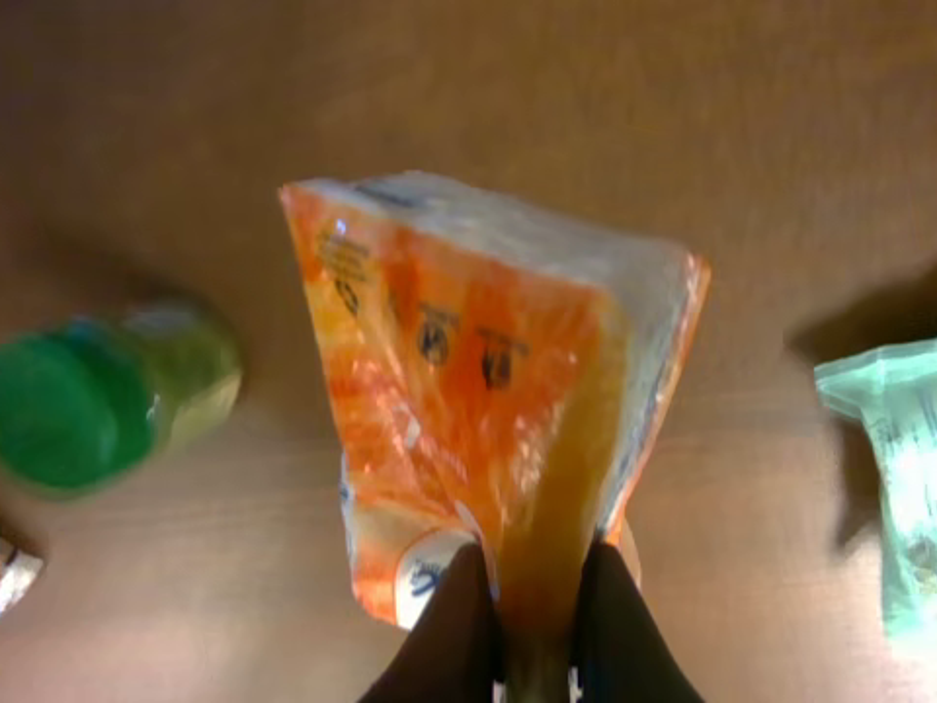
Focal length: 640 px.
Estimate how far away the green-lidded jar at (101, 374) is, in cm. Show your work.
Real span: about 6.4 cm
Edges: (82, 318), (133, 466)
Span in the image = sqrt((133 - 82)^2 + (466 - 318)^2) = 157 px
Distance = focal length * real span / span in the image = 640 * 6.4 / 157 = 26.1 cm
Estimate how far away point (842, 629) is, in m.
0.29
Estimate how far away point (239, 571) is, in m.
0.35
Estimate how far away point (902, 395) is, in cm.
24.2
